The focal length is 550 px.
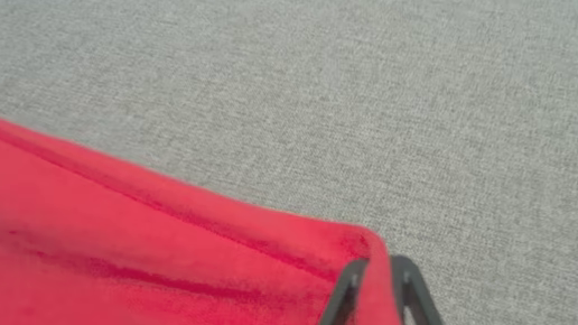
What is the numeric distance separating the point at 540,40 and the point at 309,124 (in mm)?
106

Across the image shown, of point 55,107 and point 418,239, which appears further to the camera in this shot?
point 55,107

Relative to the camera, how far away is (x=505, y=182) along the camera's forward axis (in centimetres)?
17.7

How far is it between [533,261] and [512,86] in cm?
7.7

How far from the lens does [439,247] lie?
6.48 inches

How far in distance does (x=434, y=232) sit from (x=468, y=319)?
0.100ft

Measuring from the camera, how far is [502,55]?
0.718 ft

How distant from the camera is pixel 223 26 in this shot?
0.244 meters

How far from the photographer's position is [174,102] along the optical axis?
21.6 cm

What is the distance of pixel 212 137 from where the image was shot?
0.203m

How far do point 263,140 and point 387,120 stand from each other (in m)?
0.045

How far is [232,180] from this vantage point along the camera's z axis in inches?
7.43

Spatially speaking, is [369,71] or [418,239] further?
[369,71]

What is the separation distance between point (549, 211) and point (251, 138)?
104 mm

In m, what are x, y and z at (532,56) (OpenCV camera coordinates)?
(0.098, -0.043, 0.217)

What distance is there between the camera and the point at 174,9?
0.256 meters

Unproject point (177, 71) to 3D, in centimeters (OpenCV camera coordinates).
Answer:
(-4.3, -3.5, 22.7)

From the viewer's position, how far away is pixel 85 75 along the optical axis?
0.231 meters

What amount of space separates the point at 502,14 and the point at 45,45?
0.637 feet

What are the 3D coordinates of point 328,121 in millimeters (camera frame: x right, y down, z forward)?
(15, -15, 201)
